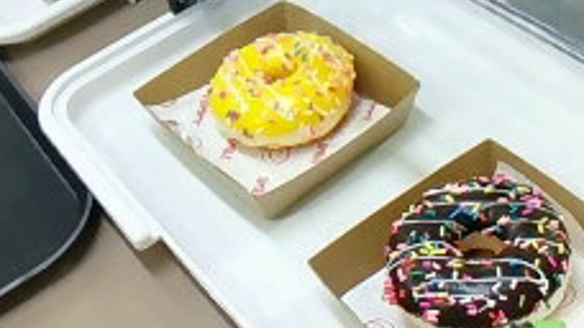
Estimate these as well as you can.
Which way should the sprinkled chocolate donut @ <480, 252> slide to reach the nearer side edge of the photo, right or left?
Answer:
right
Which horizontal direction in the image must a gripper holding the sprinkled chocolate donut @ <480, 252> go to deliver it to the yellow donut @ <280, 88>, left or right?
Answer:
left
